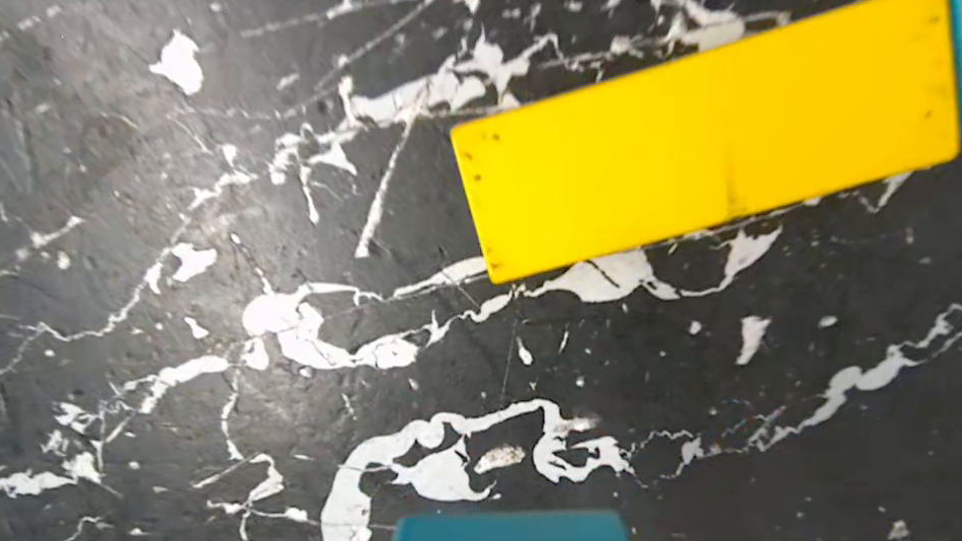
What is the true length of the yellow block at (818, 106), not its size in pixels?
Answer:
About 9.1 centimeters
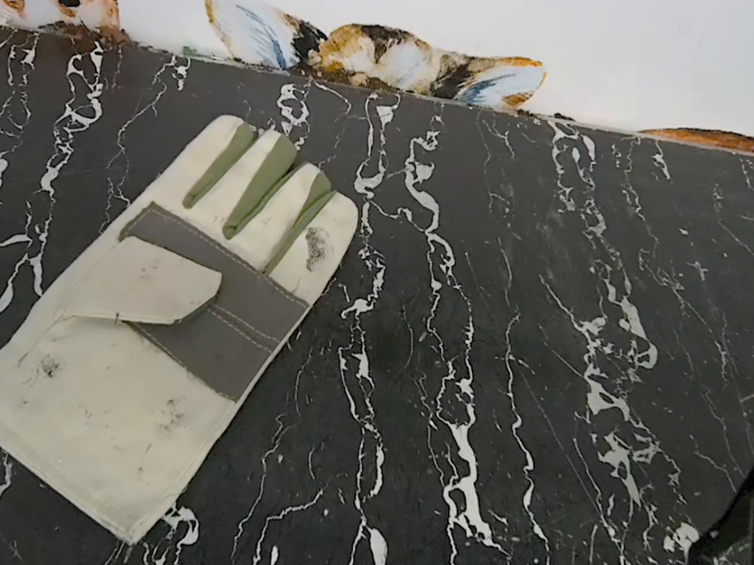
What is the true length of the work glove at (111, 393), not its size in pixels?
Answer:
About 24.0 centimeters
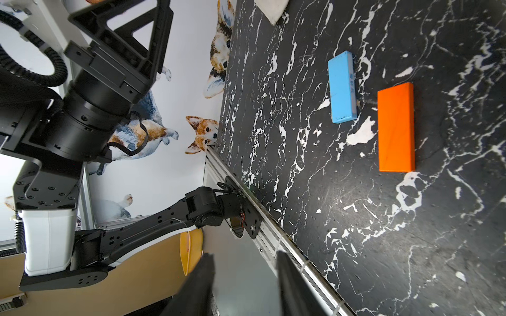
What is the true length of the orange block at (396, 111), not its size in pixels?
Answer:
About 8.8 centimeters
